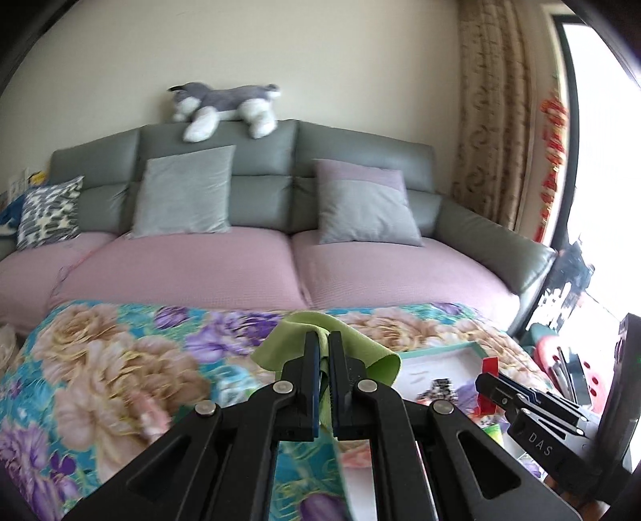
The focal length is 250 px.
the sofa located at (240, 272) distance from the red tape located at (490, 366): 21.4 in
pixel (395, 400) distance from the plush husky located at (224, 106): 48.9 in
the floral-covered table located at (120, 360) distance from pixel (365, 234): 31.3 in
pixel (426, 217) distance from pixel (509, 178): 21.5 in
